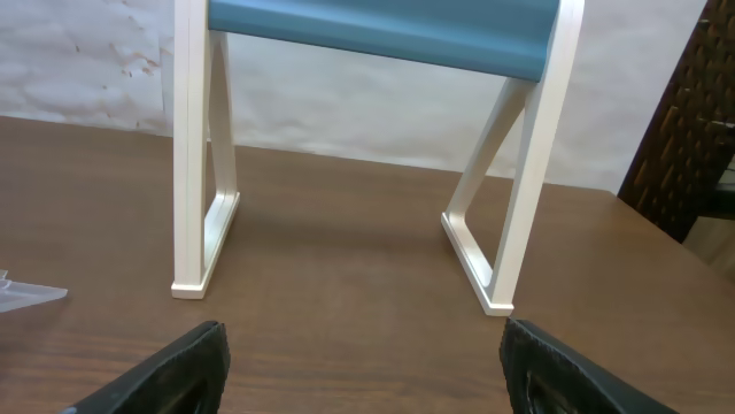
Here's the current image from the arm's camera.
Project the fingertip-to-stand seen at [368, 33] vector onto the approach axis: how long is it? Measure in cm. 23.6cm
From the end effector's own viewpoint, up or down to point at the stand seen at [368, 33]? up
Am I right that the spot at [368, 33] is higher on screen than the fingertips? yes
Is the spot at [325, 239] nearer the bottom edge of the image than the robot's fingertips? no
